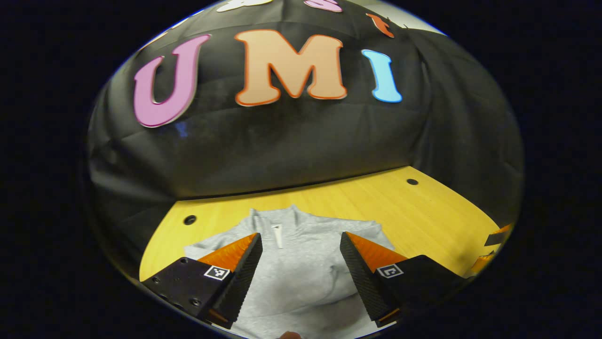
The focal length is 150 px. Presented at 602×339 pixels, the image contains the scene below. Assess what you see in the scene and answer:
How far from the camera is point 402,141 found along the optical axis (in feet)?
1.795

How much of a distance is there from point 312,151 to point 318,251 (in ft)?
1.082

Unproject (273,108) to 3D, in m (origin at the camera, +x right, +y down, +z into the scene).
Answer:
(-0.071, -0.192, 0.372)

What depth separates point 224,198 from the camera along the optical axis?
0.486 meters

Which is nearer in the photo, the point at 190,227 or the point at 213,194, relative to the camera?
the point at 190,227

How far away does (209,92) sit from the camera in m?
0.293

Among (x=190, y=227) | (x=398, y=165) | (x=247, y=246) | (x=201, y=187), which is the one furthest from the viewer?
(x=398, y=165)

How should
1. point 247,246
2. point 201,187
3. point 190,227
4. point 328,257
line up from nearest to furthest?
1. point 247,246
2. point 328,257
3. point 190,227
4. point 201,187

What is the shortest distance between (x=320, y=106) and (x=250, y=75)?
0.228 meters

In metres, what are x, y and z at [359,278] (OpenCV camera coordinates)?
(0.042, 0.085, 0.074)

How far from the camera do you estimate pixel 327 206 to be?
42.1 cm

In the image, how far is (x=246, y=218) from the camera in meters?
0.356

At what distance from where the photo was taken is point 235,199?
1.558 feet

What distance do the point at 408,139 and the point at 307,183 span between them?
531 mm

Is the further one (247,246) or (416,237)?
(416,237)

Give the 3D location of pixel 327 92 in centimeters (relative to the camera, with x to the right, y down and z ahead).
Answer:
(8.1, -26.4, 38.6)

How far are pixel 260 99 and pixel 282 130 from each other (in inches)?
4.70

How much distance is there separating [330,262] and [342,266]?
0.026 meters

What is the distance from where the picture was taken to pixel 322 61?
331 millimetres

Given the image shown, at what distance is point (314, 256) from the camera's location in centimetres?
24.5

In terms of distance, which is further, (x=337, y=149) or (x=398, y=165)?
(x=398, y=165)

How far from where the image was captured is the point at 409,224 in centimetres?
30.5

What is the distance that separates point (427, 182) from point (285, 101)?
2.191 ft
